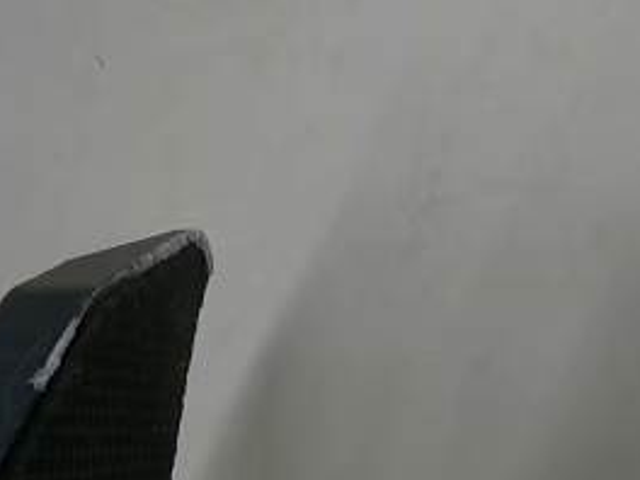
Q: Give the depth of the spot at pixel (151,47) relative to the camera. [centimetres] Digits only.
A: 15.0
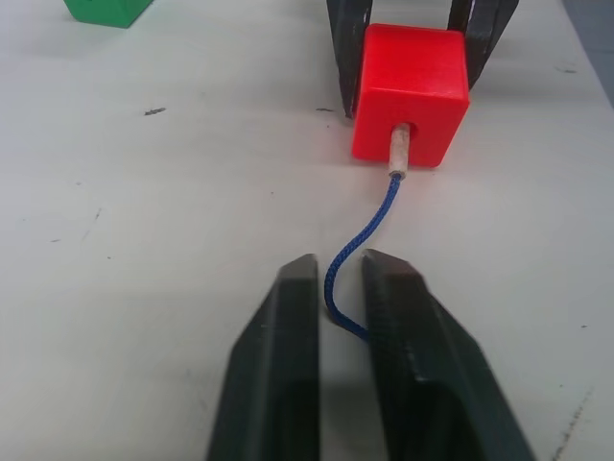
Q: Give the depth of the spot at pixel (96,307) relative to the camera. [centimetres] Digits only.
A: 10.3
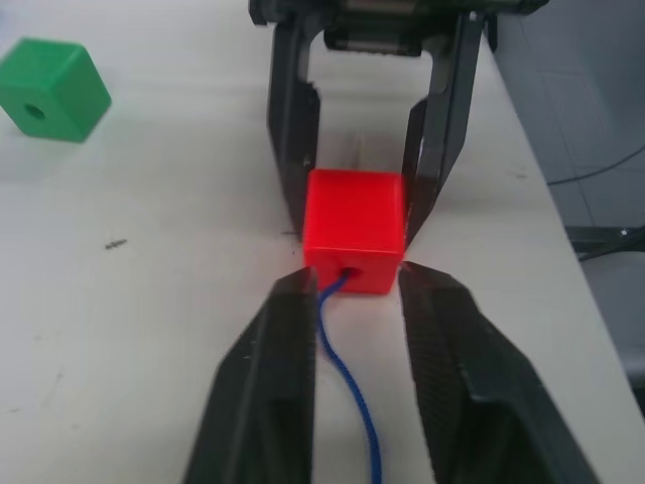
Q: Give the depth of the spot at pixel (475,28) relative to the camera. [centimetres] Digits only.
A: 11.8
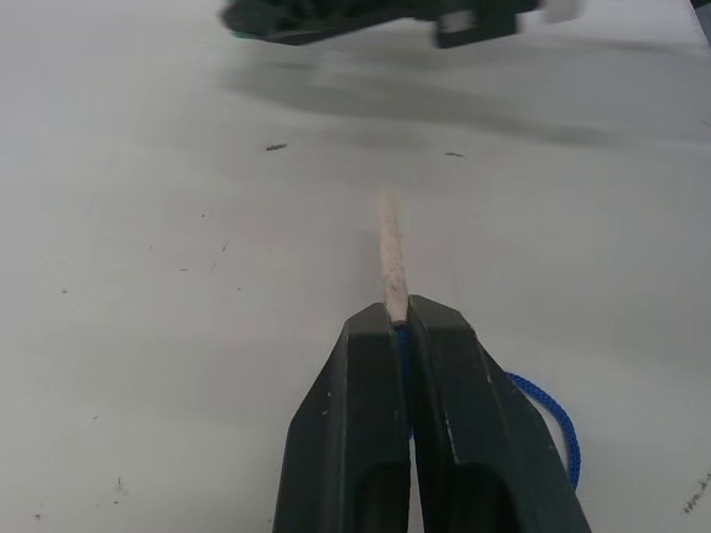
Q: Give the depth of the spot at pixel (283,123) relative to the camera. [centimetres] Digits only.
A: 18.7
